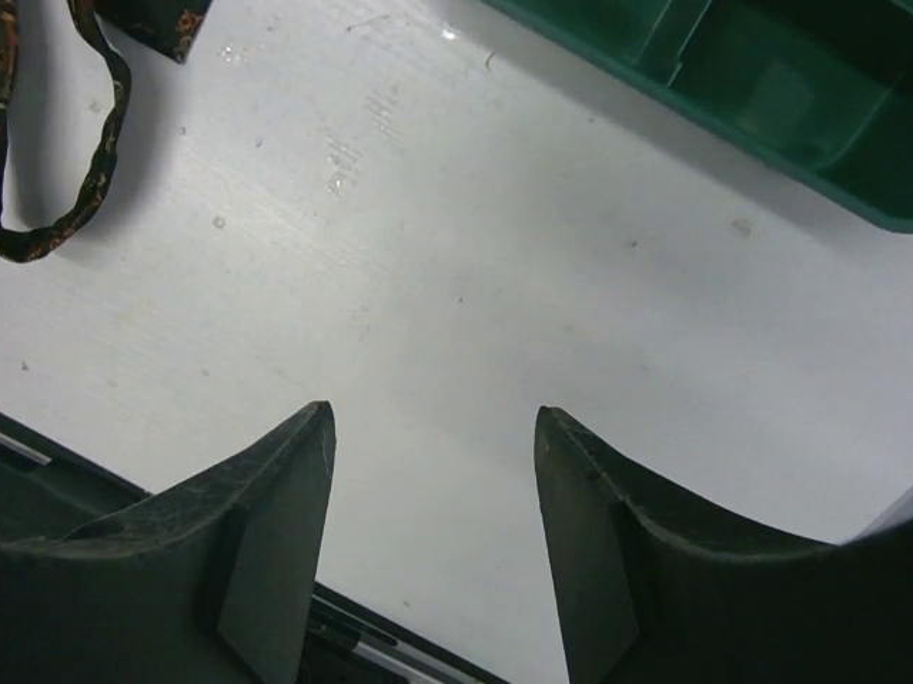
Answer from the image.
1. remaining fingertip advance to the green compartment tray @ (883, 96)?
Approximately 18.0 cm
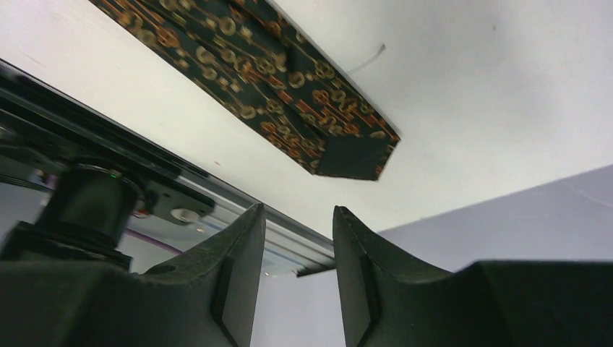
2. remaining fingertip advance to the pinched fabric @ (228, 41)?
Approximately 7.5 cm
